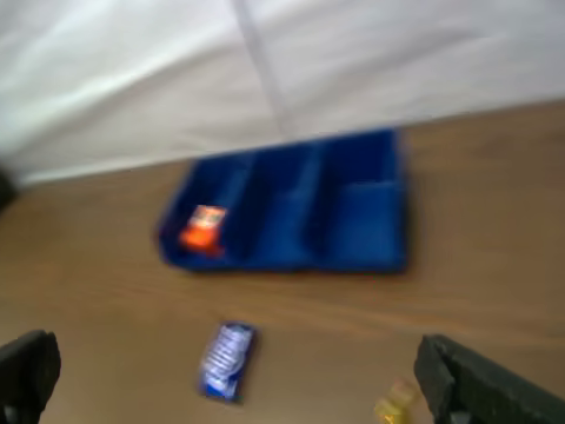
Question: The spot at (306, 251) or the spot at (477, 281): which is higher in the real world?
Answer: the spot at (306, 251)

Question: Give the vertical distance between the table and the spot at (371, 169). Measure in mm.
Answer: 23 millimeters

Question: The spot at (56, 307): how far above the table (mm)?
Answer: 0 millimeters

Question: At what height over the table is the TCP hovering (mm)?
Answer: 275 millimeters

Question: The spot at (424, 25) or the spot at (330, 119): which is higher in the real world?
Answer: the spot at (424, 25)

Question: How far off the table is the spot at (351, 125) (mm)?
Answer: 16 millimeters

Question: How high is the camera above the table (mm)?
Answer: 358 millimeters

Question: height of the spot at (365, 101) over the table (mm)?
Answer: 53 millimeters

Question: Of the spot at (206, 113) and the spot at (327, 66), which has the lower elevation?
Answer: the spot at (206, 113)

